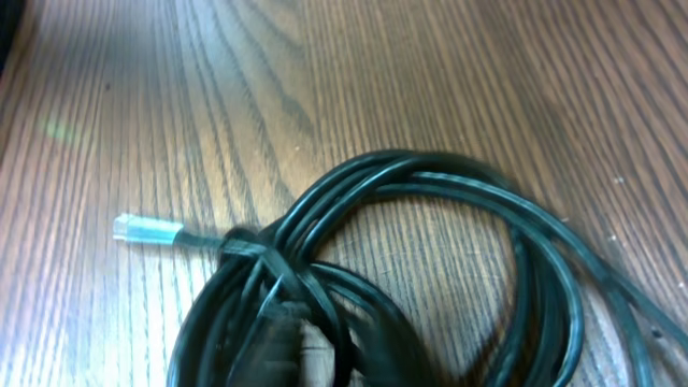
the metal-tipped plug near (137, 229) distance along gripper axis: 6.4cm
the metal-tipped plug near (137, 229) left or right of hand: Left
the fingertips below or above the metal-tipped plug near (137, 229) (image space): Below
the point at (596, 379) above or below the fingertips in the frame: Below
